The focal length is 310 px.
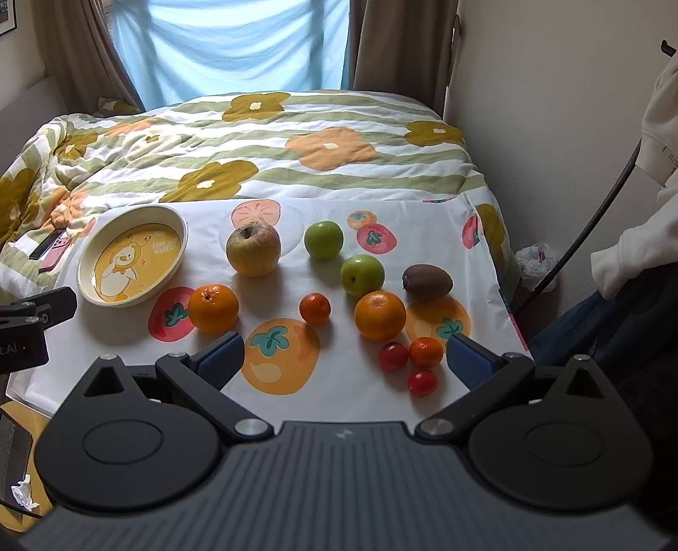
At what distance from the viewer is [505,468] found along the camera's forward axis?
0.134 feet

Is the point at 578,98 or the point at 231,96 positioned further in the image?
the point at 231,96

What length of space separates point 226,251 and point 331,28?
4.973 feet

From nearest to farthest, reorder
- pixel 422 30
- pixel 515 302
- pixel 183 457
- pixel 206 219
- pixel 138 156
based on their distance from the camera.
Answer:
pixel 183 457
pixel 206 219
pixel 515 302
pixel 138 156
pixel 422 30

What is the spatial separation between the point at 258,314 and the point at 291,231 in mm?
151

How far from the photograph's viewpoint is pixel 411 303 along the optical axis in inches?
15.93

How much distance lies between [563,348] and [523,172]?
0.774 meters

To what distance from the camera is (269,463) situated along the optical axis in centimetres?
4.7

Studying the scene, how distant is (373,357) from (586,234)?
20.03 inches

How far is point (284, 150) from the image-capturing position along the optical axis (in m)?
0.969

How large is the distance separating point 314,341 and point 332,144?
0.803m

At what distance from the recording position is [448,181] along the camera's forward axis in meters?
0.876

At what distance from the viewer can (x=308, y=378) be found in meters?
0.332

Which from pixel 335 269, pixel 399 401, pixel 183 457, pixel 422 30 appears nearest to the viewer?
pixel 183 457

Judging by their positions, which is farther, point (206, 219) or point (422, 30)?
point (422, 30)

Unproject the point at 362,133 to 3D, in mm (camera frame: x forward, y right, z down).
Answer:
(1065, 73, -453)

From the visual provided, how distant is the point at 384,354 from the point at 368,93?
1364 millimetres

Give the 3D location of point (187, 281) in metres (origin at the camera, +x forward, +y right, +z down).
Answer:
(0.406, -0.217, 0.030)

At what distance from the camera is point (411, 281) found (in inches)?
15.49

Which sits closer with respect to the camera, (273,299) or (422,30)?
(273,299)

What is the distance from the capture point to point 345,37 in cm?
136.9

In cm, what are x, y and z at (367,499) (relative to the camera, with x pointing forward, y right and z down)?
(3.9, 0.4, 3.7)

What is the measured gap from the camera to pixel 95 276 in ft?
1.265
